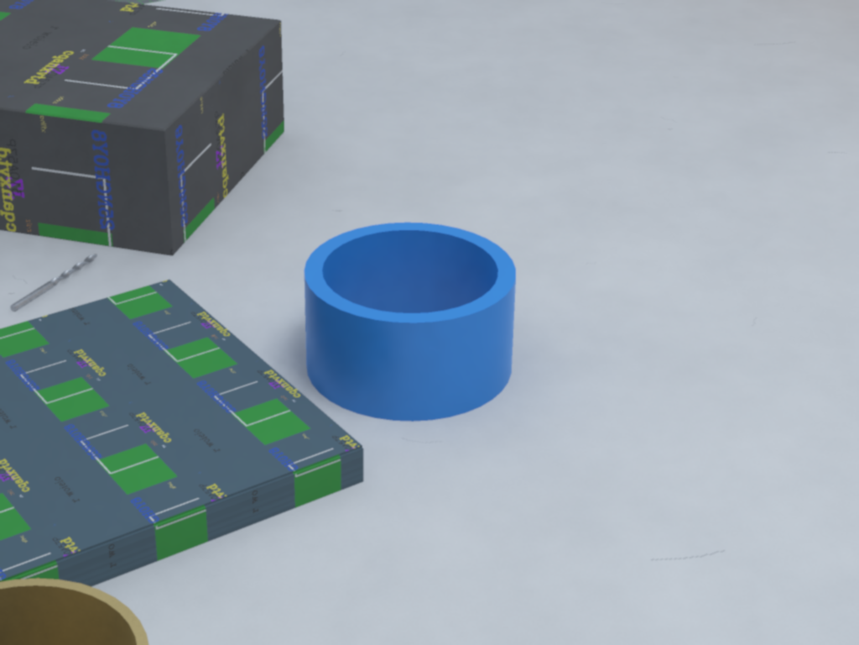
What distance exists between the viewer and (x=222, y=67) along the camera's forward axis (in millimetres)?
861

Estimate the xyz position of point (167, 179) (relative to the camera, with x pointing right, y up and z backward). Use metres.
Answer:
(-0.127, 0.069, -0.804)

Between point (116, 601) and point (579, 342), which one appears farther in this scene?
point (579, 342)

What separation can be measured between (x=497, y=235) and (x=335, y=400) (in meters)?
0.178

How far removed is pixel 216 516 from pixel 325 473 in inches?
1.90

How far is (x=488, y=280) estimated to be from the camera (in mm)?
736

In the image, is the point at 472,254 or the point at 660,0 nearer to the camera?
the point at 472,254

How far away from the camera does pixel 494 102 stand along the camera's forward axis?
3.294 ft

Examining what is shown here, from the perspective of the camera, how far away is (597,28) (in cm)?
112.1

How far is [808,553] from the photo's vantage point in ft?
2.054

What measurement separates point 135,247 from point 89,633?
1.318 ft

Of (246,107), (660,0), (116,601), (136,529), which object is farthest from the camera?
(660,0)

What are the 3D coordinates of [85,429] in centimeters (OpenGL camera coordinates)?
(-13.7, -4.3, -66.1)

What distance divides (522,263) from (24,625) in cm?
42.0

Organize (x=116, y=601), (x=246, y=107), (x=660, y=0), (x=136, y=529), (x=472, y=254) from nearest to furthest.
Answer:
1. (x=116, y=601)
2. (x=136, y=529)
3. (x=472, y=254)
4. (x=246, y=107)
5. (x=660, y=0)

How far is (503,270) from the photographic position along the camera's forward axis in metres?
0.716

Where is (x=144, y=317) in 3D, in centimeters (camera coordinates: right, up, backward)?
(-12.7, 0.2, -73.9)

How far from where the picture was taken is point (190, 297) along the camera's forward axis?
755 mm

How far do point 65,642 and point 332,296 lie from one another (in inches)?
10.45

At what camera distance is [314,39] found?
109.4 cm

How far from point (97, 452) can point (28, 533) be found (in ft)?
0.180

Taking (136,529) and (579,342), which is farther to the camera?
(579,342)

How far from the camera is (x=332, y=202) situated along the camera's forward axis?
2.891 ft
